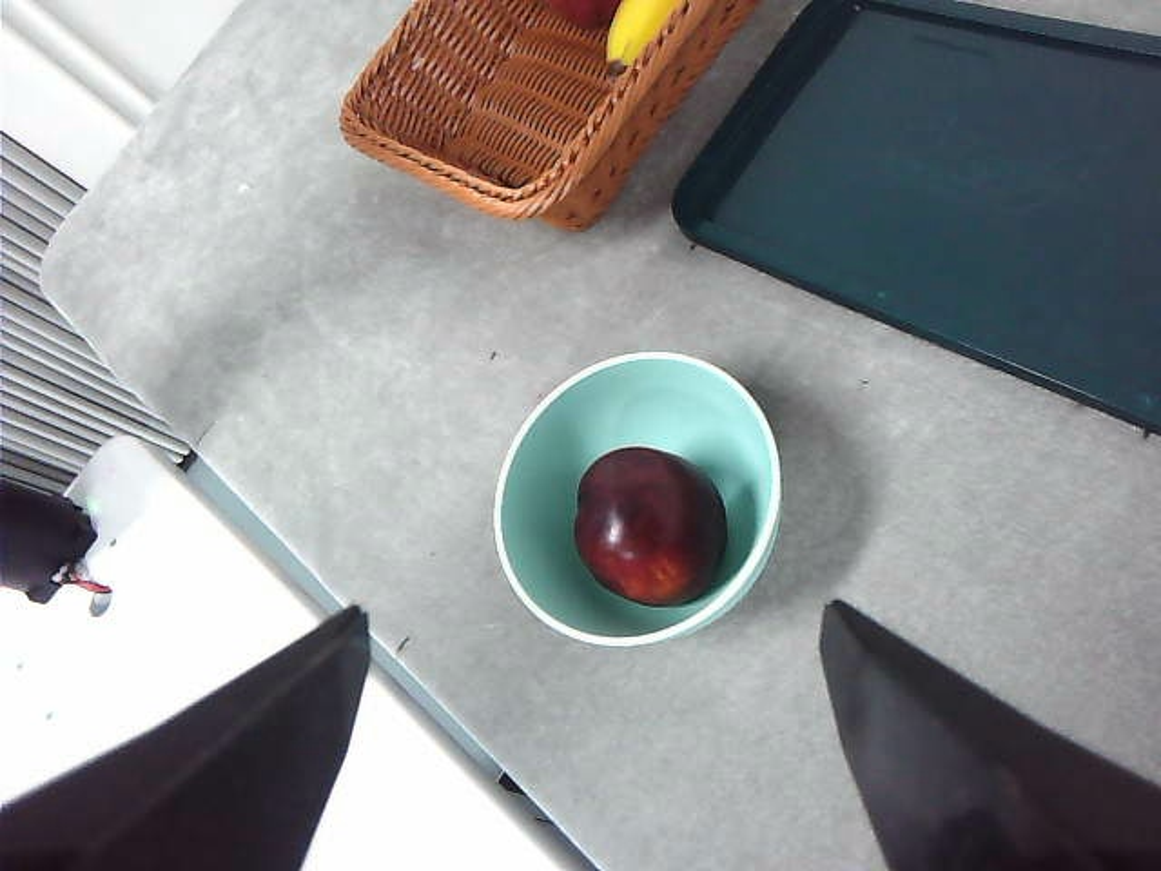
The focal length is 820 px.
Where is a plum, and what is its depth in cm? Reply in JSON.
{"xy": [652, 523], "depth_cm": 30.9}
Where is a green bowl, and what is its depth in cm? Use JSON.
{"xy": [546, 456], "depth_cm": 36.0}
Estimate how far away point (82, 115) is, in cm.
129.1
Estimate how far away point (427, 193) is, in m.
0.52
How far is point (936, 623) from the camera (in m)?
0.30
